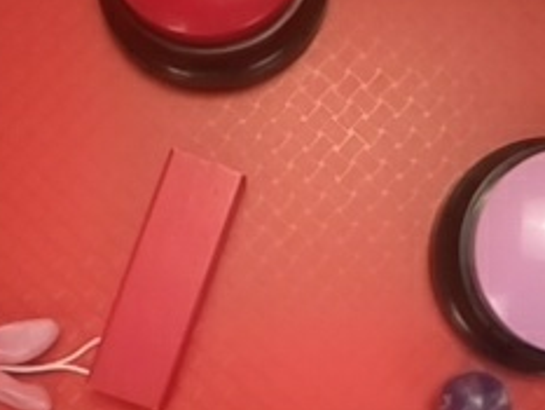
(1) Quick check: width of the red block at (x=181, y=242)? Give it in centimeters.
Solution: 3 cm
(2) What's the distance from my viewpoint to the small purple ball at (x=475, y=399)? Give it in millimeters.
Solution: 268 mm
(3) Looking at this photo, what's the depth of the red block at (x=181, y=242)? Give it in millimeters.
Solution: 275 mm
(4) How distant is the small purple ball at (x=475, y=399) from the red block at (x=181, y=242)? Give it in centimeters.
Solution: 12 cm
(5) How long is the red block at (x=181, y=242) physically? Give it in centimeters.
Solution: 9 cm
